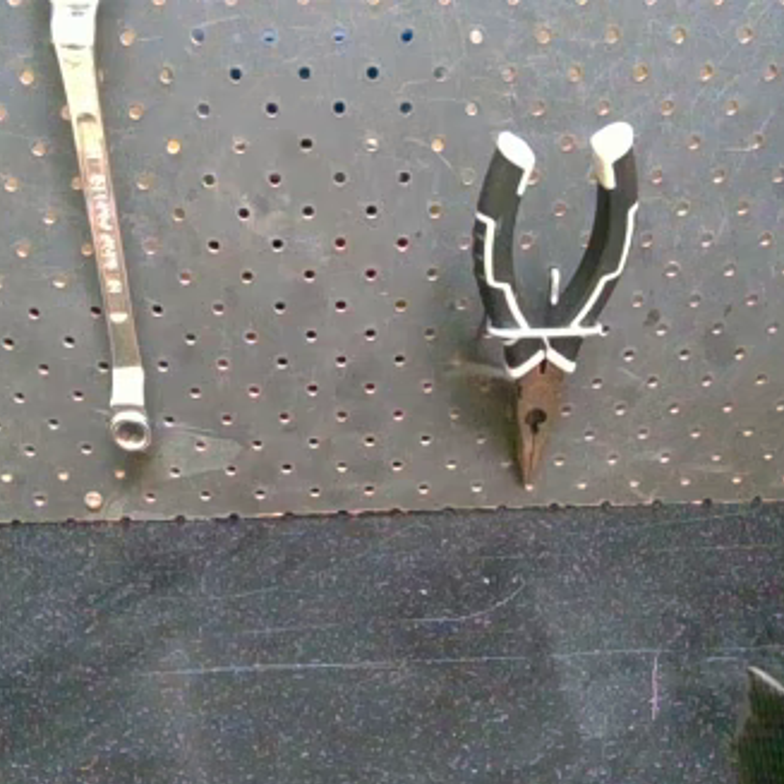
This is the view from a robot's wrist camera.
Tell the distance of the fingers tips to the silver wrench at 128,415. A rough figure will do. 10 in away.
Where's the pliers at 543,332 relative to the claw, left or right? Right, judging by the image.
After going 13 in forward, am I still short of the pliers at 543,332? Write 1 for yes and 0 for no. 0
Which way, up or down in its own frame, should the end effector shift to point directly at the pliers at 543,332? The gripper should go down.
